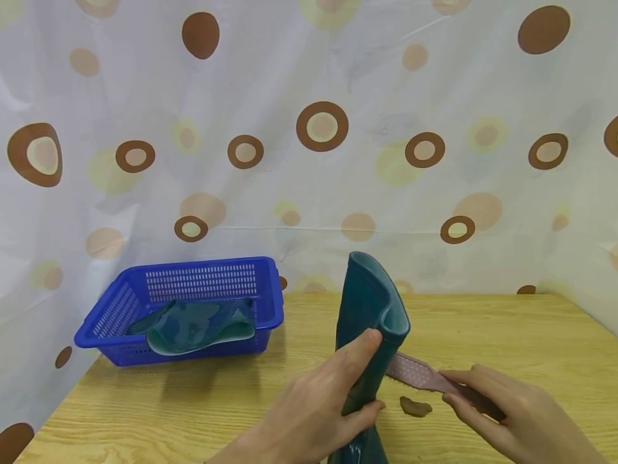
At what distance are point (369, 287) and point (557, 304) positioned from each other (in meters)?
0.604

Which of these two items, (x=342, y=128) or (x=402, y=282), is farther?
(x=402, y=282)

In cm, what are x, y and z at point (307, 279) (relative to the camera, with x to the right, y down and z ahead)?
(-0.5, 12.6, 77.1)

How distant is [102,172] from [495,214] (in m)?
0.796

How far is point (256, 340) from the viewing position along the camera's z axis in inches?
22.80

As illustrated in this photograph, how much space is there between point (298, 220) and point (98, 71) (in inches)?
18.44

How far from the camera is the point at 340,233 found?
0.726 meters

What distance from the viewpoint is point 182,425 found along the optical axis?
46.5 cm

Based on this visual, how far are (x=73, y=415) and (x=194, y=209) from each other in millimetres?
437

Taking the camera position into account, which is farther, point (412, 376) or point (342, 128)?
point (342, 128)

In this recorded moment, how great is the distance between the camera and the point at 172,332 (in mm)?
449

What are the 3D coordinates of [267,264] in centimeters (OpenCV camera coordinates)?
(-9.6, 8.2, 71.9)

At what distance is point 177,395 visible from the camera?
51.1 centimetres

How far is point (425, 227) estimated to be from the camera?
71.0cm

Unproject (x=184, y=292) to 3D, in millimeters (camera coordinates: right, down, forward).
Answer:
(-297, 160, 746)

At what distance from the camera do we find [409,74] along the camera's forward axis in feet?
1.918

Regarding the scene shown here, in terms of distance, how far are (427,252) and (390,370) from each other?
420mm

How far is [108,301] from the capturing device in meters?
0.598

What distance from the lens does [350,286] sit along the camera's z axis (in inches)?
17.06

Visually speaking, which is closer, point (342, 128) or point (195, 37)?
point (195, 37)

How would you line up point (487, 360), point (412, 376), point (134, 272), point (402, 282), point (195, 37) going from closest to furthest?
point (412, 376), point (195, 37), point (487, 360), point (134, 272), point (402, 282)

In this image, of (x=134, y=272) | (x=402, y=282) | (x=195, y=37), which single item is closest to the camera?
(x=195, y=37)

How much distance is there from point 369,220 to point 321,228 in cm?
10.9
